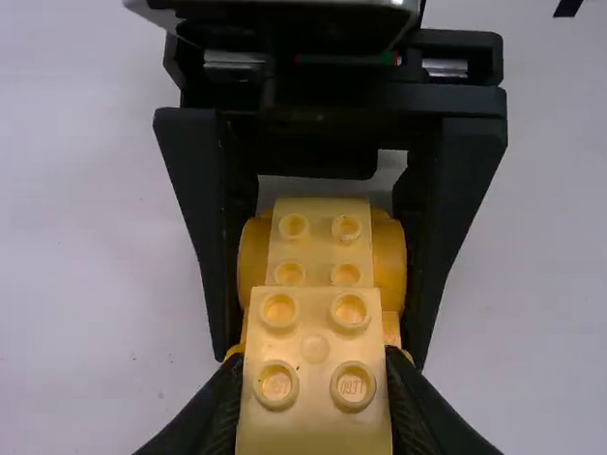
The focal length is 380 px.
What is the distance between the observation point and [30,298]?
0.16 meters

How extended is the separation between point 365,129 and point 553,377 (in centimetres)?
10.9

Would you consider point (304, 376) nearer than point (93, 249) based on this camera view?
Yes

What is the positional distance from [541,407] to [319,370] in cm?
9.3

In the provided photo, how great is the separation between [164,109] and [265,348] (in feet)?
0.23

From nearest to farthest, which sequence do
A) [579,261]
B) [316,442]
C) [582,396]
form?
1. [316,442]
2. [582,396]
3. [579,261]

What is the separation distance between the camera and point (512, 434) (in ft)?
0.40

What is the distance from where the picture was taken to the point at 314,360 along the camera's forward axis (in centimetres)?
8.4

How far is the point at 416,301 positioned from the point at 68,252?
14.8 centimetres

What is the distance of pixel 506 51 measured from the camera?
0.23 meters

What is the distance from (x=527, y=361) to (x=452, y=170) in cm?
8.0

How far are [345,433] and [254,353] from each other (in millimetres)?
26

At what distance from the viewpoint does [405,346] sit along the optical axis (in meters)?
0.12

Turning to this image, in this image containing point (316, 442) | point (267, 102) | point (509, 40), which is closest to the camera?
point (316, 442)

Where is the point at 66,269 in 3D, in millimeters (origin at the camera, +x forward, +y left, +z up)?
(162, 101, -18)

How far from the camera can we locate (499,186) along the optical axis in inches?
6.92

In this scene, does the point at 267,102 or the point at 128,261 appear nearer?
the point at 267,102

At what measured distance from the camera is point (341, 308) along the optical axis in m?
0.09

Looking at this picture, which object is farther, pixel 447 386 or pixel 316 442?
pixel 447 386

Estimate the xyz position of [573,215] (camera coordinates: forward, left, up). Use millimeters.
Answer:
(165, -121, 5)

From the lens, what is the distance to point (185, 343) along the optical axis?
0.467 feet

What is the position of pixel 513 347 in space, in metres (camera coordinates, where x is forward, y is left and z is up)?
(0.135, -0.077, -0.044)

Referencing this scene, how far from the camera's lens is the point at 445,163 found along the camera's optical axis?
0.342ft
